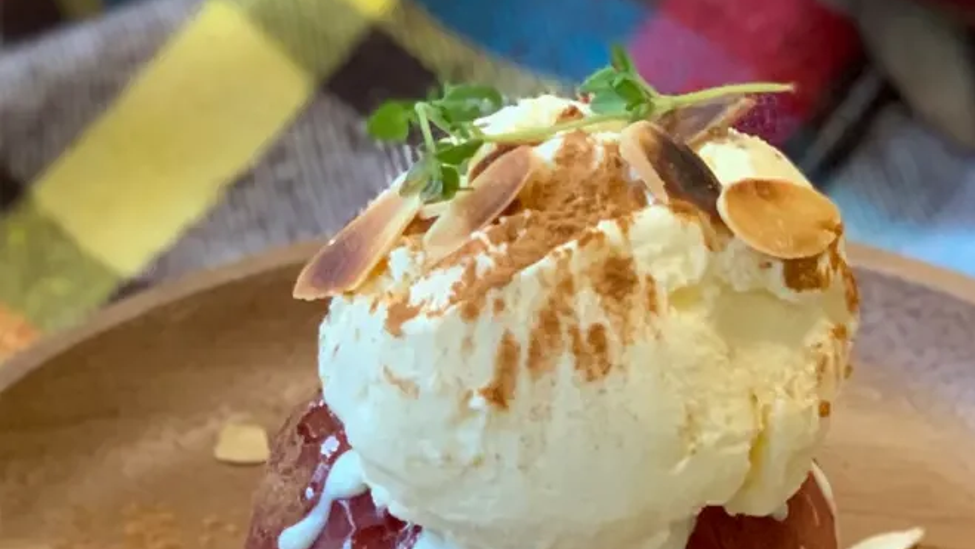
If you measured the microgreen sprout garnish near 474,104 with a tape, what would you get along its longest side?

around 2.3 inches

